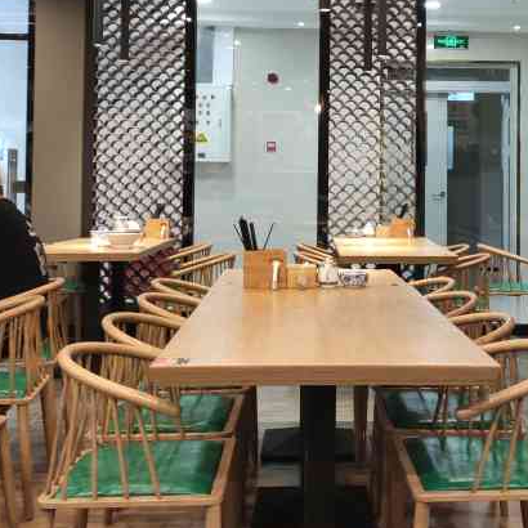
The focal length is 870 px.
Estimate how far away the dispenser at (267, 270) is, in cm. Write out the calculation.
Endpoints: (242, 270), (287, 270)
Real size ≈ 19.2 cm
Apparent size = 287 - 242 = 45 px
Depth = focal length * real size / apparent size = 870 * 19.2 / 45 = 371.2 cm
